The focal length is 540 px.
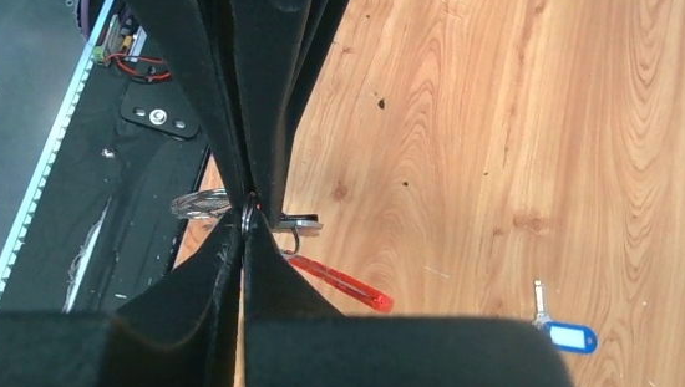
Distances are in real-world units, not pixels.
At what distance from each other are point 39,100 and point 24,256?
131mm

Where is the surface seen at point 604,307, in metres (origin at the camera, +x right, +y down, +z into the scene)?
(0.220, 0.096, 0.499)

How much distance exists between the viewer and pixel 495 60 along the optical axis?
0.516m

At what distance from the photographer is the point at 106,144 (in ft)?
1.388

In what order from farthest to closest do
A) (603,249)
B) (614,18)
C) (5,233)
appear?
1. (614,18)
2. (603,249)
3. (5,233)

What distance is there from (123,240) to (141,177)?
0.054 m

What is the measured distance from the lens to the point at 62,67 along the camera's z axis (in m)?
0.426

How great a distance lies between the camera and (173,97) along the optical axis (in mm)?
439

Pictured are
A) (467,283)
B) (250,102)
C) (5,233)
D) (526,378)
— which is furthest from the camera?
(467,283)

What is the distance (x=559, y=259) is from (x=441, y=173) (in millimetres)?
125

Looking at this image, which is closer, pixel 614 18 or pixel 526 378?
pixel 526 378

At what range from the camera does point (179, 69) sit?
4.44 inches

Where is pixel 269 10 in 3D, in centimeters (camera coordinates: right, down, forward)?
(-1.4, -3.5, 9.9)

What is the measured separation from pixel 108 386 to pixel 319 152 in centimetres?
43.5

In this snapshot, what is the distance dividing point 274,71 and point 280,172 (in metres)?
0.038

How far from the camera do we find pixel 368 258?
46.1 cm

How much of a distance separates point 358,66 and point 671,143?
30.2 cm

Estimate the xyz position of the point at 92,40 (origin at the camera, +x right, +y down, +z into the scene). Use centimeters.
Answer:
(-21.8, -13.4, 43.5)

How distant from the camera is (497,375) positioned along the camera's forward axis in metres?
0.033

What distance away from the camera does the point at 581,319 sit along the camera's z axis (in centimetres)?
49.3

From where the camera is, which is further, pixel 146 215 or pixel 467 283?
pixel 467 283

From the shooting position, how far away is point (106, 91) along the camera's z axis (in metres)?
0.429

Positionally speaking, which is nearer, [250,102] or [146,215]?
[250,102]
